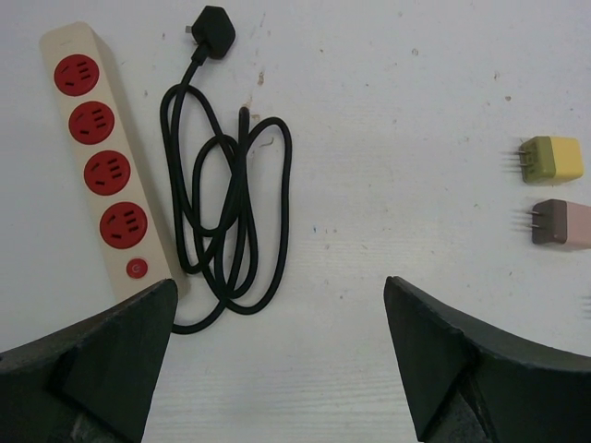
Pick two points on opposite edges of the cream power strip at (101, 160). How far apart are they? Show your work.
Actual span ≈ 4.4 cm
Opposite edges: (77, 168), (131, 151)
Apparent span = √((131 - 77)² + (168 - 151)²) = 57 px
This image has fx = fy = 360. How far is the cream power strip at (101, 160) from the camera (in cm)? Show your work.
Distance = focal length · actual span / apparent span = 360 · 4.4 / 57 = 27.8 cm
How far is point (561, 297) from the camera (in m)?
0.334
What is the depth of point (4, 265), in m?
0.288
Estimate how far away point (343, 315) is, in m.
0.309
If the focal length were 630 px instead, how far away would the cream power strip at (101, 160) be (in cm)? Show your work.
Distance = focal length · actual span / apparent span = 630 · 4.4 / 57 = 48.6 cm
